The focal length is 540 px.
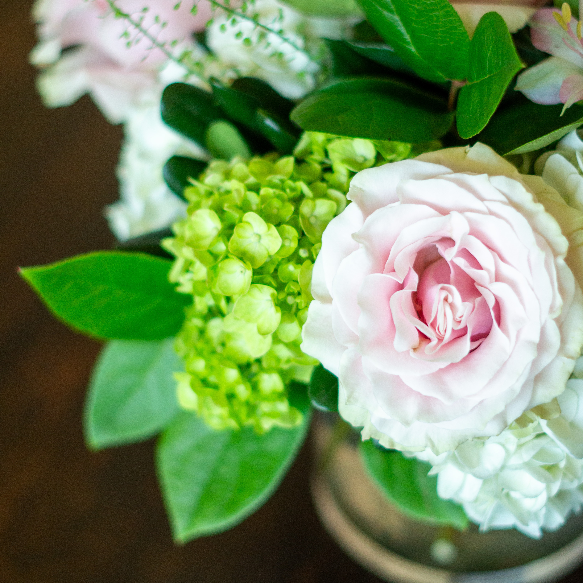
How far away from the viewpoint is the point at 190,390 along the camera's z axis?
0.95 ft

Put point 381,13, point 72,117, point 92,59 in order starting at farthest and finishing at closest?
1. point 72,117
2. point 92,59
3. point 381,13

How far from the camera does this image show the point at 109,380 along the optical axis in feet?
1.31

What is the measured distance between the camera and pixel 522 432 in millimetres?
226

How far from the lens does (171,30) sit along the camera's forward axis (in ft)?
1.03

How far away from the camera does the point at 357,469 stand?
48 centimetres

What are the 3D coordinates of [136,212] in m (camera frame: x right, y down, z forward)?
(-0.11, -0.06, 0.38)

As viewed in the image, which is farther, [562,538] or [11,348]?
[11,348]

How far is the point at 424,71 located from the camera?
0.81 feet

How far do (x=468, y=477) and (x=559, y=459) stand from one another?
0.14 feet

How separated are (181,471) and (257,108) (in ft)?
0.82

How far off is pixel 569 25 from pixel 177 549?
52 cm

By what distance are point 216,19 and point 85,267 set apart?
168 mm

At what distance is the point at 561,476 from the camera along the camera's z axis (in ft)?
0.84

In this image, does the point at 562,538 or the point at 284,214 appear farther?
the point at 562,538

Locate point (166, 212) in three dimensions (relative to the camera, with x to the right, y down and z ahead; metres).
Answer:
(-0.08, -0.05, 0.36)

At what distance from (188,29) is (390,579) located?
49 centimetres

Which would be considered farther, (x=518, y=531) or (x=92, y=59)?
(x=518, y=531)

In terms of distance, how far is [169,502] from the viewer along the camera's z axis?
0.37m

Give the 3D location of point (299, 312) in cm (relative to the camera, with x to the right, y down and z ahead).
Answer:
(0, 1, 22)

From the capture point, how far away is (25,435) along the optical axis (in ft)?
1.86

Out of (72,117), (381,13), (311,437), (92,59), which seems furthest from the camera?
(72,117)

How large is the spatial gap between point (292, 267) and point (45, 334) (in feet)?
1.55
